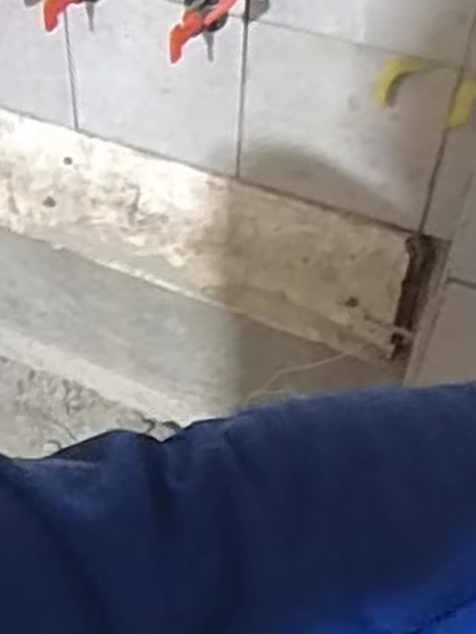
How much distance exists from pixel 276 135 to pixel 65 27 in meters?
0.188

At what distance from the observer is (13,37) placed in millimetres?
750

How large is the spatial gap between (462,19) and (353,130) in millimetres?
128

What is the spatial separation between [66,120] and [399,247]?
0.302 meters

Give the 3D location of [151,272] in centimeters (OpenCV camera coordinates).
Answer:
(-8.3, -4.3, 88.8)

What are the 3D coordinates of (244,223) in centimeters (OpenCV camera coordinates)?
(0.5, -8.0, 79.6)

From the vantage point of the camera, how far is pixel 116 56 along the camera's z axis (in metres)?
0.726

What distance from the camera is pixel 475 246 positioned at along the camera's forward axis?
47.1 cm

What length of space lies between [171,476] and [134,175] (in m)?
0.564

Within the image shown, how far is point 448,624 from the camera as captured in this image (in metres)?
0.277

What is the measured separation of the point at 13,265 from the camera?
3.349 feet

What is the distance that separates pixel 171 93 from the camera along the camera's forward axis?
72.9 centimetres

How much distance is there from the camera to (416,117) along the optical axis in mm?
660

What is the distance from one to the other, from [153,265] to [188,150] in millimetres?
151

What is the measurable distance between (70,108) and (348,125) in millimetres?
245

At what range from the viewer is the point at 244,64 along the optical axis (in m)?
0.683

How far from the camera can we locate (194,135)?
2.466ft

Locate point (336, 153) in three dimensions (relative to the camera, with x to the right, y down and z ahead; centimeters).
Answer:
(7.3, -12.4, 70.8)
